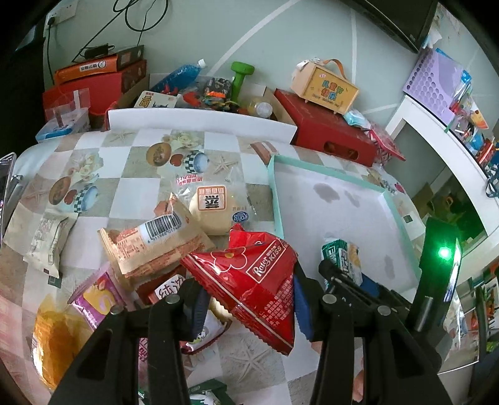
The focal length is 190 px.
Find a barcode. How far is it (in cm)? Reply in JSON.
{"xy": [163, 225], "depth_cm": 15.0}
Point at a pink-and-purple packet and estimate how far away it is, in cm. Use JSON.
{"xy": [99, 299], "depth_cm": 11.1}
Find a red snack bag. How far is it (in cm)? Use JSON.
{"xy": [249, 280], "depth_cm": 8.7}
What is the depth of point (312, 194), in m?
0.303
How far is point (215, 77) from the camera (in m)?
0.506
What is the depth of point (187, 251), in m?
0.168
